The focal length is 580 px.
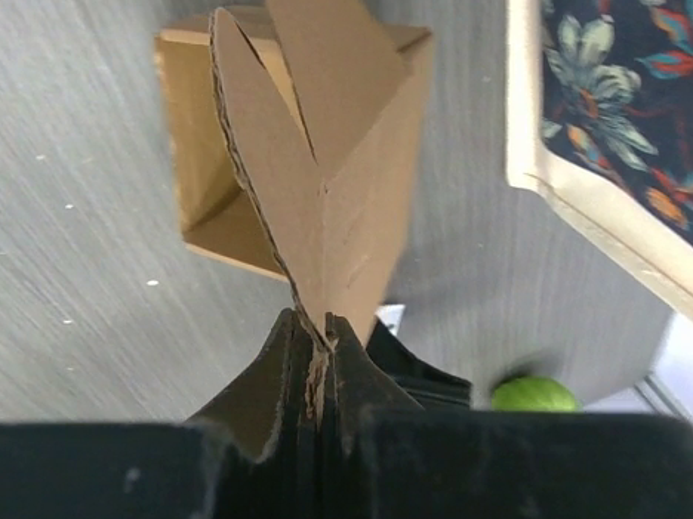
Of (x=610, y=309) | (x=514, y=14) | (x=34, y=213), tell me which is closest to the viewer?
(x=34, y=213)

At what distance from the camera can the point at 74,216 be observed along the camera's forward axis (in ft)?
1.079

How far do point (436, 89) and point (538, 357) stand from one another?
39.9 cm

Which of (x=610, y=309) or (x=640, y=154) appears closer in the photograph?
(x=640, y=154)

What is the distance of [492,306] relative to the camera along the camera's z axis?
0.554 m

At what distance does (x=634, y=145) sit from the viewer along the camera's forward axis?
0.922 ft

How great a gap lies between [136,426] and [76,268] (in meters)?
0.355

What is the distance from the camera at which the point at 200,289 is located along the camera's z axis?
40.2 cm

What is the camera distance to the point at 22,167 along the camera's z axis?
298 millimetres

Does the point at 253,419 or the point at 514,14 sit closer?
the point at 253,419

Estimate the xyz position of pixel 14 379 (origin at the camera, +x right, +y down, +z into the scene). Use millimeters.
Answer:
(-233, 84, 396)

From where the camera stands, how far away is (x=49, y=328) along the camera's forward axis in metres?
0.377

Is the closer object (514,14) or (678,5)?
(678,5)

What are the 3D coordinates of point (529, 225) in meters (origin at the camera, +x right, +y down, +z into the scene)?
(0.152, -0.028, 0.489)

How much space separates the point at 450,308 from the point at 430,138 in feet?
0.633

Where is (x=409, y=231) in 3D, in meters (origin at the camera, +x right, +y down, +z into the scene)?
(0.047, -0.021, 0.441)

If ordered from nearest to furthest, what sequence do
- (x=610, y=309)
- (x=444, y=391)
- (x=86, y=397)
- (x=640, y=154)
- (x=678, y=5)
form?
(x=678, y=5) < (x=640, y=154) < (x=444, y=391) < (x=86, y=397) < (x=610, y=309)

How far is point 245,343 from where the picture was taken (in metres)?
0.459

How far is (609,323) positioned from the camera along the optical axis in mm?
664

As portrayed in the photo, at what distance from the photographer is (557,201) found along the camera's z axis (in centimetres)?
40.6

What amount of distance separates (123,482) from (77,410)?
0.465 m

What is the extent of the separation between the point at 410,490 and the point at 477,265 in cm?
47.9

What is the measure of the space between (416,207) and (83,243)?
22.7cm
